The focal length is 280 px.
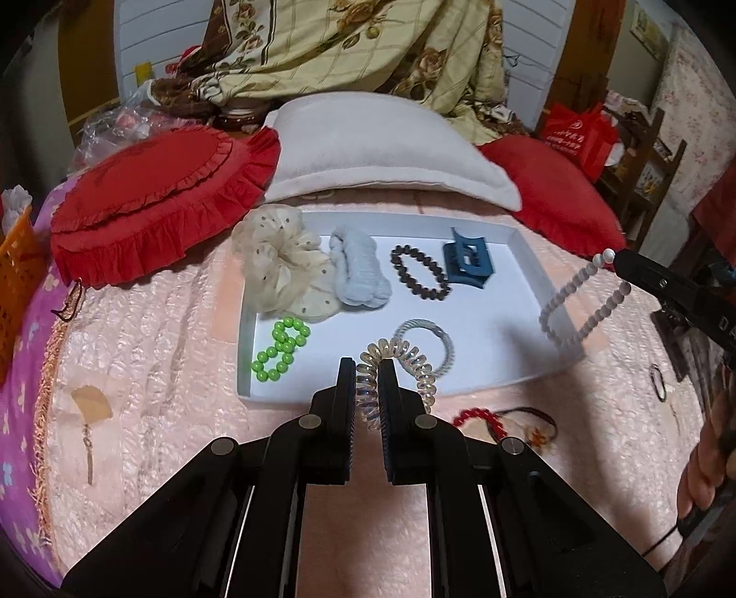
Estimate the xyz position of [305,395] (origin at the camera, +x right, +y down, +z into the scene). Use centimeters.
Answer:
(-4.7, 7.6, 21.6)

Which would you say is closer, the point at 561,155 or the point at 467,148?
the point at 467,148

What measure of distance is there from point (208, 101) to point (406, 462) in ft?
2.771

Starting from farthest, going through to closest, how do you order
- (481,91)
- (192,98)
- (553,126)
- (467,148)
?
(553,126) → (481,91) → (192,98) → (467,148)

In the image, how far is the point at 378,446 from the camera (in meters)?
0.199

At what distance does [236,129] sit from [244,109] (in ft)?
0.207

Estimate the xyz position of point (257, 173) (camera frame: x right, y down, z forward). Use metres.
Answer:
(-0.134, -0.161, 0.314)

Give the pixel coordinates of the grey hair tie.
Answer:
(425,340)

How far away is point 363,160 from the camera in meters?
0.334

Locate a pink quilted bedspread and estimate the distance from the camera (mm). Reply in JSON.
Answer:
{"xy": [161, 368], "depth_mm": 206}

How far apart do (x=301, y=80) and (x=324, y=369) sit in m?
0.748

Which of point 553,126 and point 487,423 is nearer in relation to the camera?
point 487,423

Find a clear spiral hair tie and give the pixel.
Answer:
[399, 363]

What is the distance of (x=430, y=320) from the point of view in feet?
0.899

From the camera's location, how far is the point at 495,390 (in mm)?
236

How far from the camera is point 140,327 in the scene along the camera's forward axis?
0.225 m

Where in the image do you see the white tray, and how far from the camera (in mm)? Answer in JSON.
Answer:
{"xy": [521, 245], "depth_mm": 343}

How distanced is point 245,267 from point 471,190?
317mm

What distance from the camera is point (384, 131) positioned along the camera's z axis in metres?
0.338

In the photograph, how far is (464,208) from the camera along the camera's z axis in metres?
0.412

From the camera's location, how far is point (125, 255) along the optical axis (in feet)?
0.737

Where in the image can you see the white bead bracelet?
(579, 303)
